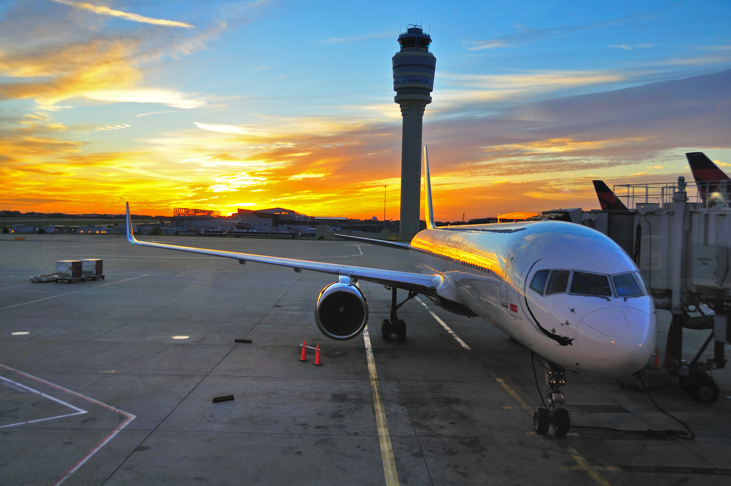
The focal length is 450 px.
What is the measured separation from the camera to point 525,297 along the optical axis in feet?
24.4

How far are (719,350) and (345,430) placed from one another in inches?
347

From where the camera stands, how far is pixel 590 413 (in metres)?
9.01

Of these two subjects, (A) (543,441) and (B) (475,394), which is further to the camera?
(B) (475,394)

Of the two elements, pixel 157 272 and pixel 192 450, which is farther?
pixel 157 272

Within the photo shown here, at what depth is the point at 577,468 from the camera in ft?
22.3

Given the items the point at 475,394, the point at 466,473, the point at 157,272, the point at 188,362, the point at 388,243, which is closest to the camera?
the point at 466,473

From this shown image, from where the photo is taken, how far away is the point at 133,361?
11.5m

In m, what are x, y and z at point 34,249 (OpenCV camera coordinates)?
(-36.28, 0.76, 49.16)

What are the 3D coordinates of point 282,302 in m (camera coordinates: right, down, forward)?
(-3.97, 2.86, 21.50)

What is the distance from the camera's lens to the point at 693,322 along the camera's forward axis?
35.4ft

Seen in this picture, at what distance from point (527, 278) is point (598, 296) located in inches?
46.8

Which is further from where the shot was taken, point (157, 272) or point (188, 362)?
point (157, 272)

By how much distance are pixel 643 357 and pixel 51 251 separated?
55.2m

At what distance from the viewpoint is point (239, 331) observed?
15.3 m

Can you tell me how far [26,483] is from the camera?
6.04 m

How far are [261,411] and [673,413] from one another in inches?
326

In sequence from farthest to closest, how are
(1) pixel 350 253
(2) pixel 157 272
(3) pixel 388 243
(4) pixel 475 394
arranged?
(1) pixel 350 253
(2) pixel 157 272
(3) pixel 388 243
(4) pixel 475 394

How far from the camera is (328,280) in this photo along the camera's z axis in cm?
3141

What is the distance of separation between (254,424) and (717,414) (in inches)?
363

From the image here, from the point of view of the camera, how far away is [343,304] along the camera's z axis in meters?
12.2

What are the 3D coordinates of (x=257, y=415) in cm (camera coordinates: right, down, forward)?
(-202, 324, 845)

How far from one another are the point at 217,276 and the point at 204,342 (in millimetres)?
18339
